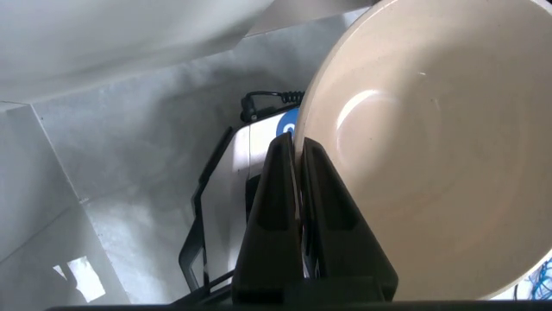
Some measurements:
Tell me the distance from the viewpoint to the point at (59, 289). Use a full sentence.
The camera's distance to the point at (59, 289) comes out to 45.9 cm.
How much distance separates the camera from the point at (164, 136)? Use a full sentence.
The point at (164, 136) lies at roughly 68.4 cm from the camera.
The point at (227, 91) — depth? Use a full sentence.
By my estimate, the point at (227, 91) is 72.2 cm from the camera.
